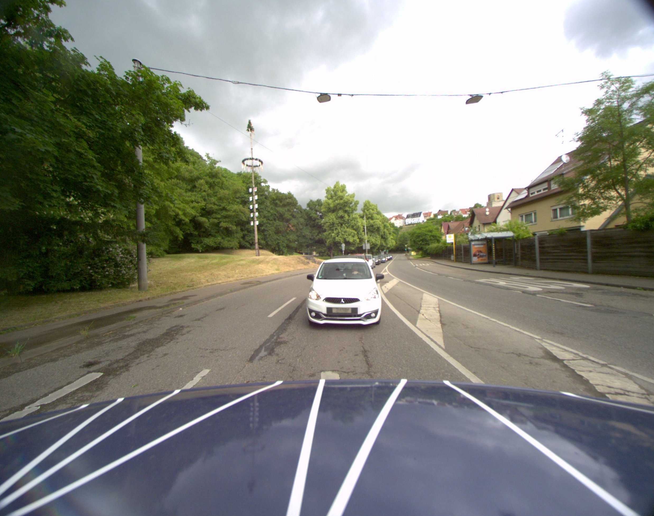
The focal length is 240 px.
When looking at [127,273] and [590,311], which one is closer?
[590,311]

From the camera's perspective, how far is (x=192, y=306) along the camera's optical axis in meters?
8.12

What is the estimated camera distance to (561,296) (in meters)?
8.43

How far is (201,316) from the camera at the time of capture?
7.10 m

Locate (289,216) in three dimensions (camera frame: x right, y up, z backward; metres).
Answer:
(-9.37, 10.17, -59.69)

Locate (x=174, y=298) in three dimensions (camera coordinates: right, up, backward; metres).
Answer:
(-6.31, -1.67, -9.83)

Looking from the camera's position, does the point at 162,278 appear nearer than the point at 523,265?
Yes

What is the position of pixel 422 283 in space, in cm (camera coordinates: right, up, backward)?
(516, -141, -1319)

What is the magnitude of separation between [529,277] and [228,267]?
814 inches

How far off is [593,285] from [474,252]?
1371cm

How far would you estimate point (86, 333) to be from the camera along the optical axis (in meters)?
4.80

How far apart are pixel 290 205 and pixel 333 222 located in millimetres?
25749

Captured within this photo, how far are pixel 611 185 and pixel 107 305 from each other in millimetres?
21433

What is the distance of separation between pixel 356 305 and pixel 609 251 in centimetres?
1323

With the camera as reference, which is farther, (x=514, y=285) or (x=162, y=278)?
(x=162, y=278)

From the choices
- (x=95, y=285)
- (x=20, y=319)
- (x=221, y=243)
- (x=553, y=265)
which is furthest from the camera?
(x=221, y=243)

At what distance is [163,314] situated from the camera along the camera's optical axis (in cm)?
696

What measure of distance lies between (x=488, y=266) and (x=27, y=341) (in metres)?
25.7

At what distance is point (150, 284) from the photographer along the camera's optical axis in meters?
12.0

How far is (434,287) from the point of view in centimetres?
1165

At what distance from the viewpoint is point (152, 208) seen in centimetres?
879

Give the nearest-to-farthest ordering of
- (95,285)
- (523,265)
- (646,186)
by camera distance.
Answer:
(95,285), (646,186), (523,265)

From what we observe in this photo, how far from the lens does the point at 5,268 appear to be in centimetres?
573
